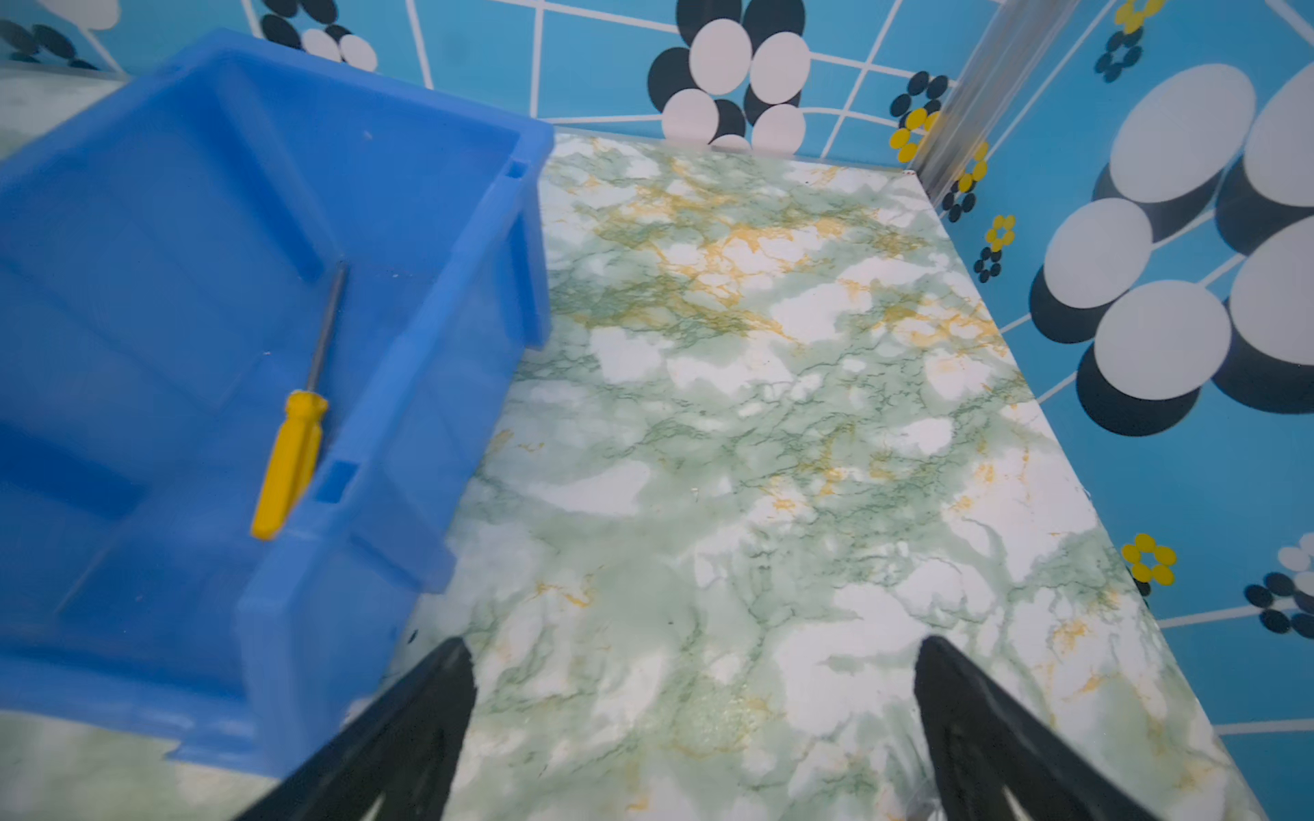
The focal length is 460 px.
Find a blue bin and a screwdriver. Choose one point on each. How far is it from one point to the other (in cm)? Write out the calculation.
Blue bin: pixel (262, 163), depth ~ 22.8 cm
Screwdriver: pixel (294, 457), depth ~ 21.7 cm
Offset across the image ~ 13.7 cm
Depth offset = 22.8 - 21.7 = 1.1 cm
Straight-line distance = sqrt(offset across the image**2 + depth offset**2) = sqrt(13.7**2 + 1.1**2) = 13.7 cm
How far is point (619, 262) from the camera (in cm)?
35.5
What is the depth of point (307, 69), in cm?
21.3
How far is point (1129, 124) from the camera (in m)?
0.359
